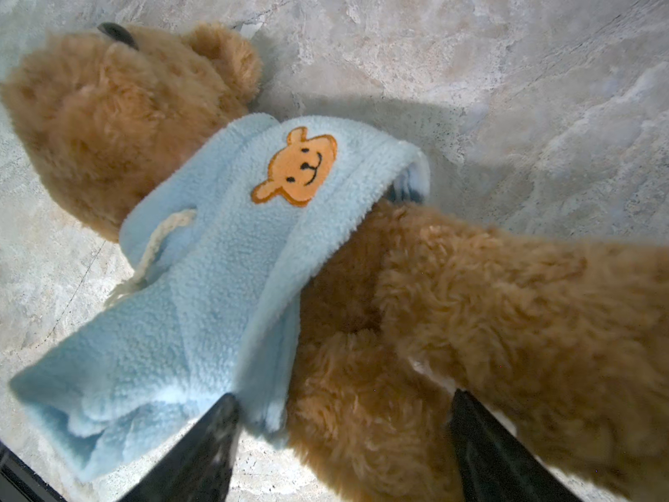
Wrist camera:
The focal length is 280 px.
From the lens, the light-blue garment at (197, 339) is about 4 in away.
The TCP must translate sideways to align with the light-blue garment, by 2 in to the left.
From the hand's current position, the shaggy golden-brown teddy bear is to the right.
